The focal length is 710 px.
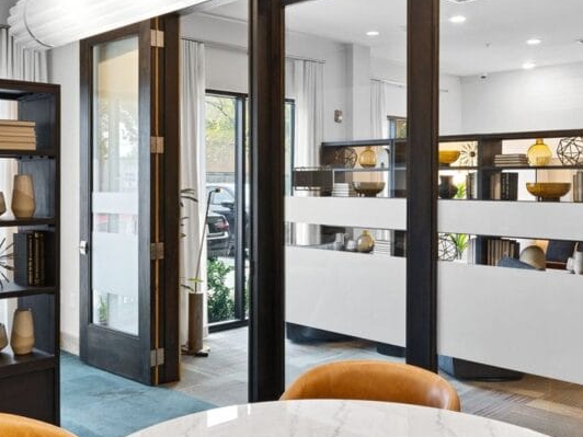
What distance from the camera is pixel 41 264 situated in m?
2.78

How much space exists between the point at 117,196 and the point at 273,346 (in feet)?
5.67

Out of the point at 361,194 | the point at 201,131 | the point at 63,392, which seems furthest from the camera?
the point at 201,131

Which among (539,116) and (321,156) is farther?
(321,156)

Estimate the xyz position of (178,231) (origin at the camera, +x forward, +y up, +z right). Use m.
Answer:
(4.62, -0.08, -0.76)

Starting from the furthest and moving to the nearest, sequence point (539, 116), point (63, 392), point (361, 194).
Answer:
point (63, 392)
point (361, 194)
point (539, 116)

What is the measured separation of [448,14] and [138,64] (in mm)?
2233

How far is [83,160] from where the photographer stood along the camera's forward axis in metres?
4.95

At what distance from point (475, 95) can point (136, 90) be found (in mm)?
2440

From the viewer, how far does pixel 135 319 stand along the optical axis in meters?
4.67

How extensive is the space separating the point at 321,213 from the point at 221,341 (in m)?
2.58

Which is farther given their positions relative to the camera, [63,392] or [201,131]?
[201,131]

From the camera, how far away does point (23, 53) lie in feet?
17.0

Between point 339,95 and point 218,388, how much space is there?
211 centimetres

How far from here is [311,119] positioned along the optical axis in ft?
11.8

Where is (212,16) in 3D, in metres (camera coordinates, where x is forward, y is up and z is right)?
(5.39, 1.56, -0.63)

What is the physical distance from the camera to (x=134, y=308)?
4.68 meters

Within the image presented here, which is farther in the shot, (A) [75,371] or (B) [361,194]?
(A) [75,371]

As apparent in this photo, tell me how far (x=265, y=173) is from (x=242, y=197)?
271cm

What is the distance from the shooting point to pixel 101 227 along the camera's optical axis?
194 inches

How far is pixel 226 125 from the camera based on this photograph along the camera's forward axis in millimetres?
5977

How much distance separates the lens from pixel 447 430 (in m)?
1.77

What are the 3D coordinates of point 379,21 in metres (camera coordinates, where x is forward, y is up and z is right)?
(3.29, 0.92, 0.39)
